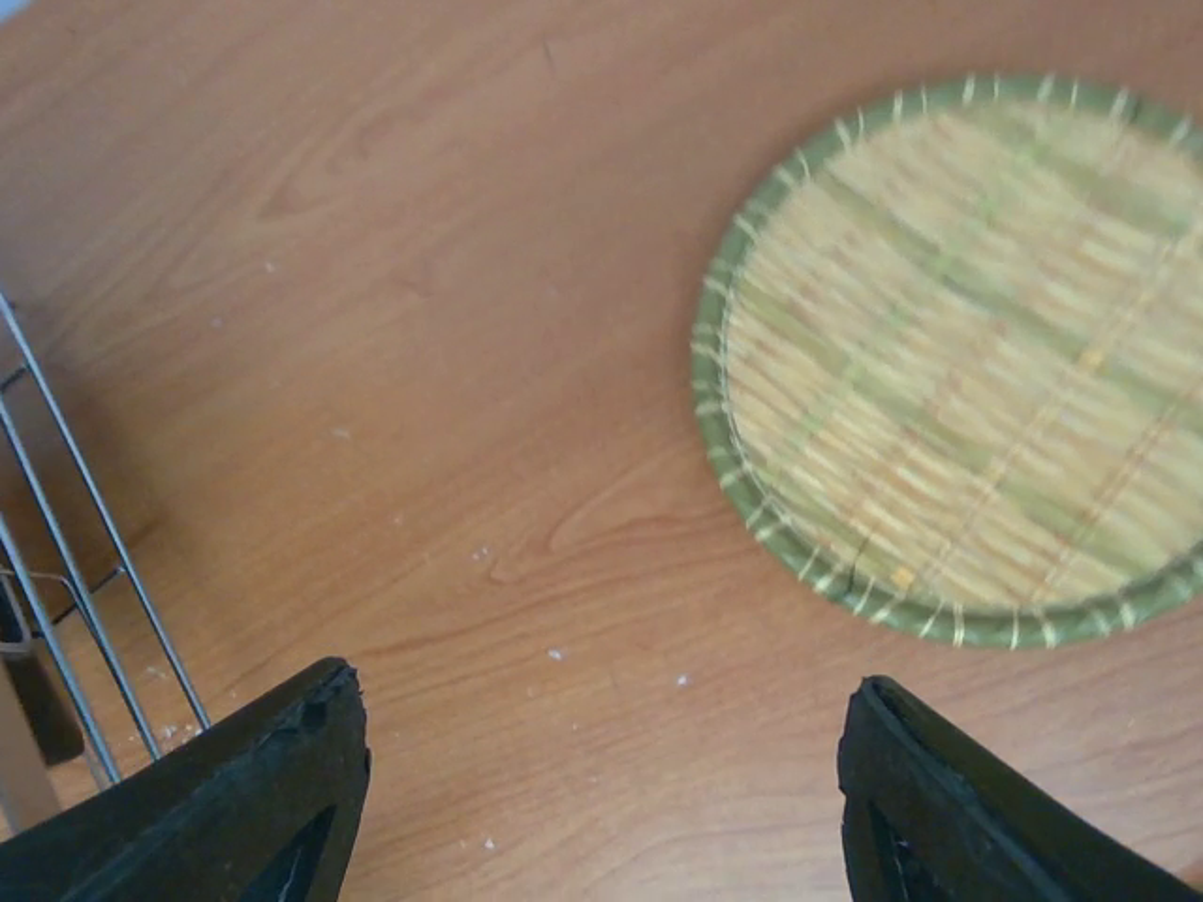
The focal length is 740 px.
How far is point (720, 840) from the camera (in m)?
0.251
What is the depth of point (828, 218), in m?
0.247
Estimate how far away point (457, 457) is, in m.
0.292
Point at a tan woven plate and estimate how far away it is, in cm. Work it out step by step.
Location: (950, 327)
Edge pixels: (948, 85), (948, 639)
Apparent size = 639 − 85 = 554 px
Real size ≈ 17.7 cm
Depth = focal length × real size / apparent size = 740 × 17.7 / 554 = 23.6 cm
